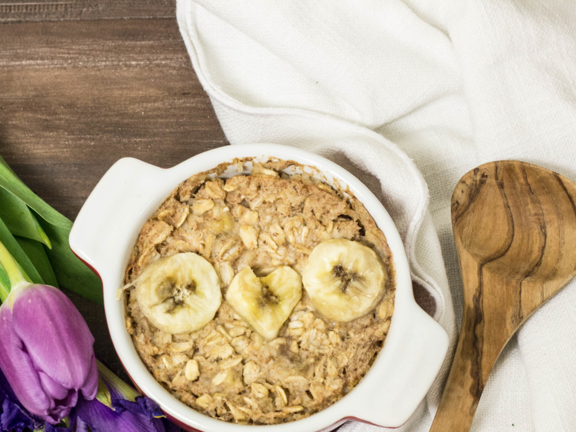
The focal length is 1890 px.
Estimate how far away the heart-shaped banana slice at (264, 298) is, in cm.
69.0
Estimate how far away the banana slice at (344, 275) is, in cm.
68.8
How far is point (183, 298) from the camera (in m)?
0.690
